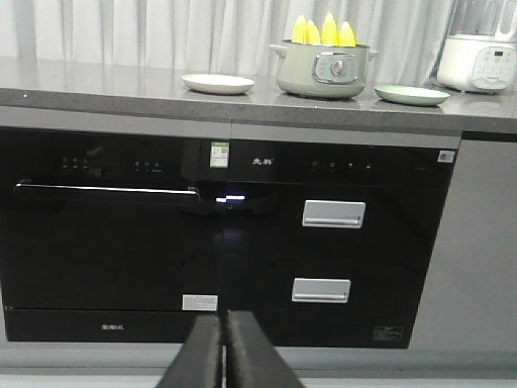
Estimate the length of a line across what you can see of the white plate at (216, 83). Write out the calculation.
Real size ≈ 18.0 cm
Opposite edges: (185, 83), (253, 83)
Apparent size = 253 - 185 = 68 px
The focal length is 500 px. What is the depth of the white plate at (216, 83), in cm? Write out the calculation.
Depth = focal length × real size / apparent size = 500 × 18.0 / 68 = 132.4 cm
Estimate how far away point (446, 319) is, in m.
1.492
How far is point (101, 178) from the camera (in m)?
1.248
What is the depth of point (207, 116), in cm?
120.2
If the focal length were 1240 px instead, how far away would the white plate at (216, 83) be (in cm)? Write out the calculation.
Depth = focal length × real size / apparent size = 1240 × 18.0 / 68 = 328.2 cm
